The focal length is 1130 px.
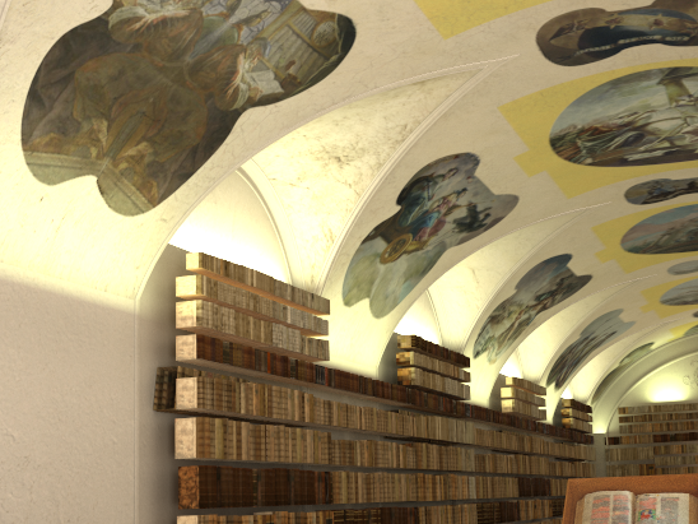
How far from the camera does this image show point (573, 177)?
19574mm

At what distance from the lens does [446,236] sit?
1945 cm

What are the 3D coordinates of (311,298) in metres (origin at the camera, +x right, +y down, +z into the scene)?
(-0.53, 0.53, 16.17)

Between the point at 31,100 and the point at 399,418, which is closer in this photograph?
the point at 31,100

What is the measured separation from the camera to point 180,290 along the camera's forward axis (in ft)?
43.6

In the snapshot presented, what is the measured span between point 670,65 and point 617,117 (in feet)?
6.62

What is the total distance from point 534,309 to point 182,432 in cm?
1497

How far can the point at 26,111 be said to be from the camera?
34.1 feet

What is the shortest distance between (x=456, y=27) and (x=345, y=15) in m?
1.65

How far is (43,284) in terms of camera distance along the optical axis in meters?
11.4

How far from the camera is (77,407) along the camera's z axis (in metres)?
11.6

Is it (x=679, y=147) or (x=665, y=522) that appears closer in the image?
(x=665, y=522)

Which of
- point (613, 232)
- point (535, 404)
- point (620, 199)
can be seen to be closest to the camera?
point (620, 199)

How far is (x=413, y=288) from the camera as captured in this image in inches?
791

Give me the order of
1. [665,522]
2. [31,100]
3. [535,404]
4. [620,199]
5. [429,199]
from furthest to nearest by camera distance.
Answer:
[535,404] → [620,199] → [429,199] → [31,100] → [665,522]

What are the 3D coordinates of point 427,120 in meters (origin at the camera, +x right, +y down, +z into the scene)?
(1.07, -1.91, 15.39)

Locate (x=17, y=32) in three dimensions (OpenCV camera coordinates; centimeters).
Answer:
(-278, -192, 976)

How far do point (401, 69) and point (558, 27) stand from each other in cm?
198

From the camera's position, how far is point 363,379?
17.8m

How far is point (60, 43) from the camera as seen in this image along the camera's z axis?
33.4 feet

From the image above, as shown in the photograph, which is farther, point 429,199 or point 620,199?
point 620,199

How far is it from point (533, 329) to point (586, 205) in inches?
275

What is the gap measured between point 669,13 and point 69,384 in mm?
8138
